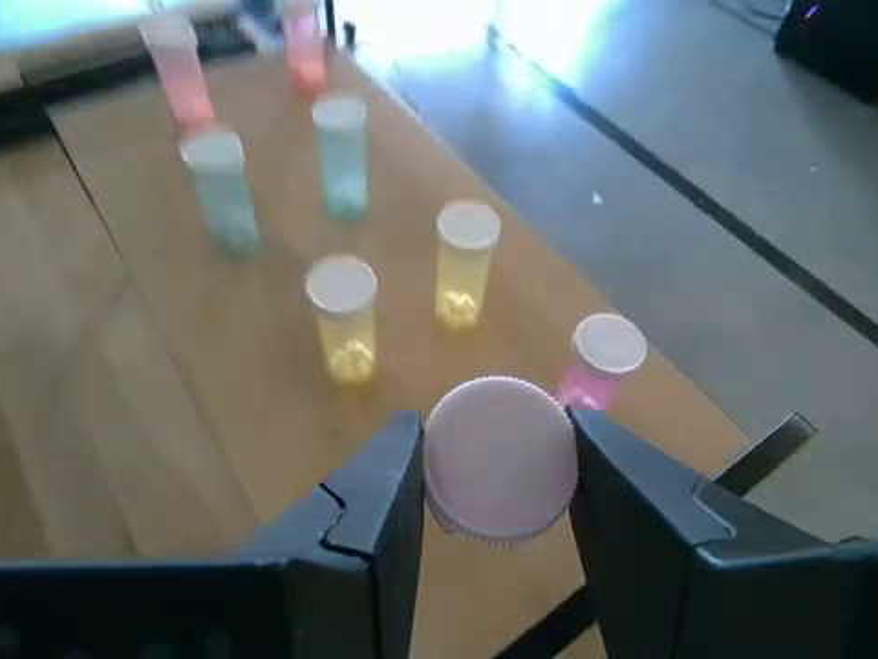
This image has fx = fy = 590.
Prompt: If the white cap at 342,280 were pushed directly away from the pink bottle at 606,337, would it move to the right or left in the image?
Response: Left.

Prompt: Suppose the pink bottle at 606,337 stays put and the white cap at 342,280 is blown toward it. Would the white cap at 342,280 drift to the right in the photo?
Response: Yes.

